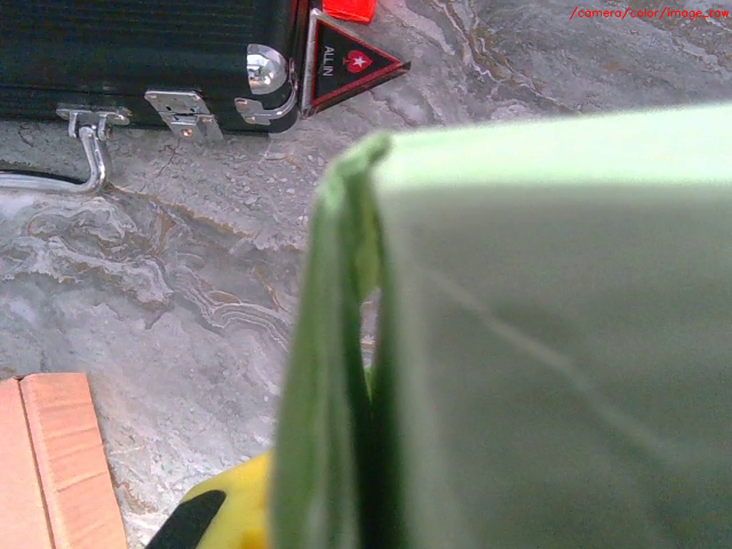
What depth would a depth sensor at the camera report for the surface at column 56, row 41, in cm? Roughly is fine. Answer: 20 centimetres
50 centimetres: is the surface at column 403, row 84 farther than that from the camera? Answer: No
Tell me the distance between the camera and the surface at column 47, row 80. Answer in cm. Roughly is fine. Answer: 20 centimetres
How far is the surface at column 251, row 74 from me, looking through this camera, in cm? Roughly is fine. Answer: 20 centimetres
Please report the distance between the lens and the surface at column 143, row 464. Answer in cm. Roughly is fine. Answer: 22 centimetres
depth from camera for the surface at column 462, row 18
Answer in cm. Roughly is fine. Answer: 28 centimetres
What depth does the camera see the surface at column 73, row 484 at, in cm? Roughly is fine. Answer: 19 centimetres
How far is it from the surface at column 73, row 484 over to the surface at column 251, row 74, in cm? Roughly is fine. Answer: 19 centimetres
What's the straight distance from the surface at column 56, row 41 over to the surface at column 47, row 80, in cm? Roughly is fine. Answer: 2 centimetres
